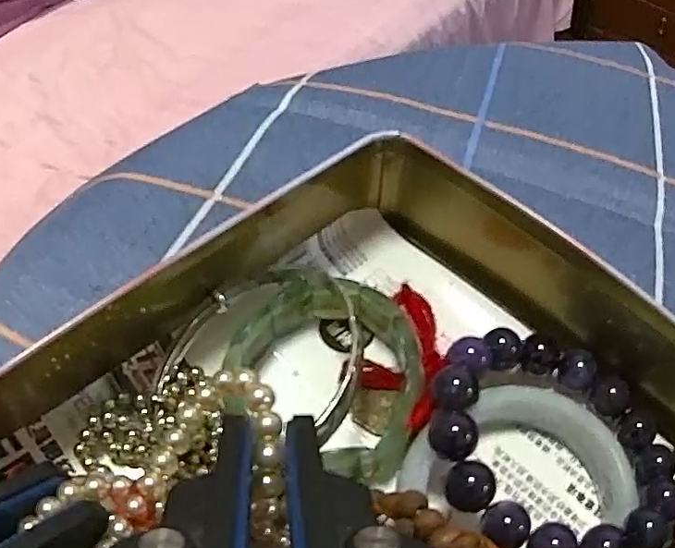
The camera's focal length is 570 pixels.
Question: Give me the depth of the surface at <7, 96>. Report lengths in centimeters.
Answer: Its depth is about 55.9 cm.

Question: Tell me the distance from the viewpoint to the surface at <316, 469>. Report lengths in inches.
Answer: Roughly 3.8 in.

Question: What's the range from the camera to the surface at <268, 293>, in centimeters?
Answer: I'd say 17.9 cm.

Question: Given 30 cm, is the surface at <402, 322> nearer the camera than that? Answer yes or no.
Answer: yes

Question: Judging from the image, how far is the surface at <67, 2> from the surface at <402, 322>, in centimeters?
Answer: About 82.1 cm, straight-line.

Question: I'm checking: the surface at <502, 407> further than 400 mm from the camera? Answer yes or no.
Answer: no

